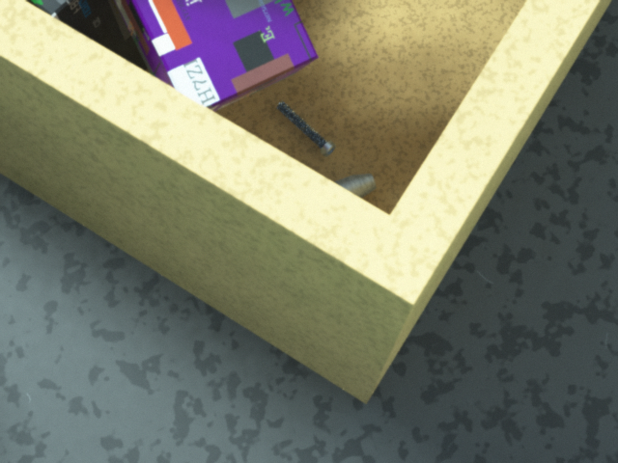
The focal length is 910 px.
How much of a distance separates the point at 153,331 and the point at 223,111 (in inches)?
3.56

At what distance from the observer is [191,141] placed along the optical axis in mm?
174

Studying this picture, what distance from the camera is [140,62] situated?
0.355 metres

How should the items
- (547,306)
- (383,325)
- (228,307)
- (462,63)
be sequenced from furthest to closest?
(462,63)
(547,306)
(228,307)
(383,325)

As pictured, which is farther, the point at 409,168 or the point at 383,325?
the point at 409,168

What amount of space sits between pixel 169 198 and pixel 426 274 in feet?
0.227

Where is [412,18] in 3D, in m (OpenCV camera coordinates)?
(0.042, -0.086, 0.369)

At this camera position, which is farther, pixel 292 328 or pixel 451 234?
pixel 292 328

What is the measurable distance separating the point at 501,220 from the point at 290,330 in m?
0.111

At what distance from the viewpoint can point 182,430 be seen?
0.325 metres

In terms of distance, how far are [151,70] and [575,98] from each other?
174 millimetres

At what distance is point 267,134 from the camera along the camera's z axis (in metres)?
0.355

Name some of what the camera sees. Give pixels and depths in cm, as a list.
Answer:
- bolt [307,129]: 35.0 cm

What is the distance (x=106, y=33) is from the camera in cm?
32.1

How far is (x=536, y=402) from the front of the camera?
327 millimetres

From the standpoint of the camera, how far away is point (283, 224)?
0.555 feet

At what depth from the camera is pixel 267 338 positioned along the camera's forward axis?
32.4cm

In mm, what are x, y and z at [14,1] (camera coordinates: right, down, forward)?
(-60, -47, 183)
